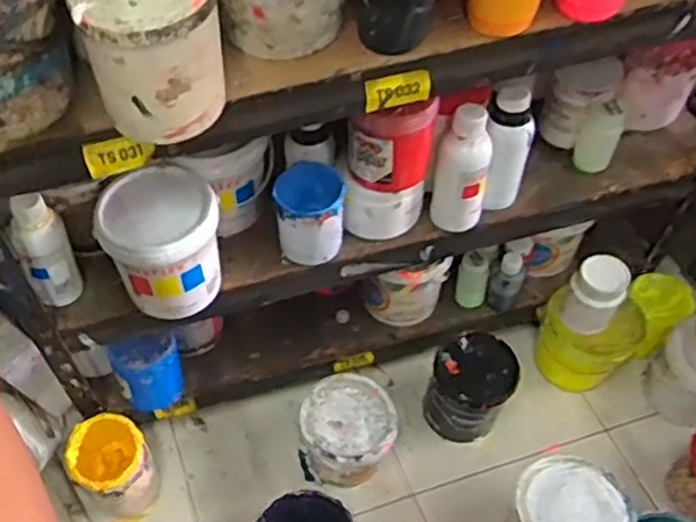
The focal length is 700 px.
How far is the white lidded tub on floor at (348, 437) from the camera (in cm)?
98.4
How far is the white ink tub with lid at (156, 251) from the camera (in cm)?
77.2
